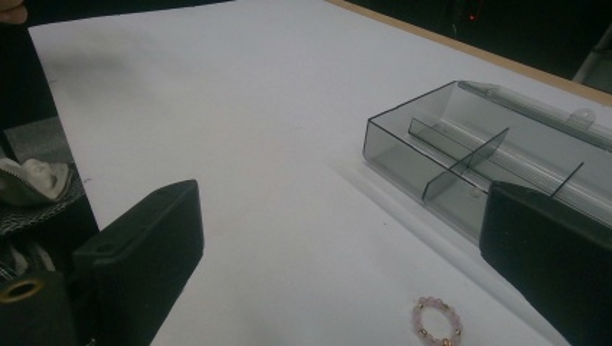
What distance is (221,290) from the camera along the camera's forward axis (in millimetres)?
179

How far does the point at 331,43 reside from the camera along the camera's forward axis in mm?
467

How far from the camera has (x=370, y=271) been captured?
191 mm

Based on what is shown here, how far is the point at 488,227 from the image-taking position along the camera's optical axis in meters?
0.090

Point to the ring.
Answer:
(436, 322)

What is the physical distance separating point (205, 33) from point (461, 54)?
0.384 meters

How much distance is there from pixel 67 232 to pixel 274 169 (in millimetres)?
208

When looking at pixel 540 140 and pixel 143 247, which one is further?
pixel 540 140

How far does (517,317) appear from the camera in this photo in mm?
173

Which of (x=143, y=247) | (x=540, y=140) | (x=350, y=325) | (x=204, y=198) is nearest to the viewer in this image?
(x=143, y=247)

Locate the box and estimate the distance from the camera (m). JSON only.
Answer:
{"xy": [468, 157], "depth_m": 0.240}

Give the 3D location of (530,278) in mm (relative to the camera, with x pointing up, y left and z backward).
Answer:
(-26, -56, -77)

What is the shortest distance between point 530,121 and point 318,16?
1.395ft

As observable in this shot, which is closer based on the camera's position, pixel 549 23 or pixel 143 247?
pixel 143 247

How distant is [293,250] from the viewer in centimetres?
20.1

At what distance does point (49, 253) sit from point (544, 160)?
425 mm

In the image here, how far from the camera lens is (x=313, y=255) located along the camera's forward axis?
198mm

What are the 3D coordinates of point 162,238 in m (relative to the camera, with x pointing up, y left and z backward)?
(-0.015, 0.032, -0.070)

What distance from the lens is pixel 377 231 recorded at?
21.4cm
